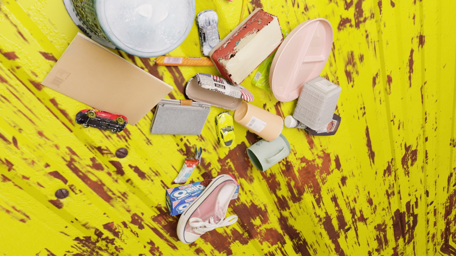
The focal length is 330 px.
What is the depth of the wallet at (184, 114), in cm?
79.0
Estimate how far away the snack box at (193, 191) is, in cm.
93.3
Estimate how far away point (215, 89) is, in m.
0.746
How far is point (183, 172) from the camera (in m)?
0.870
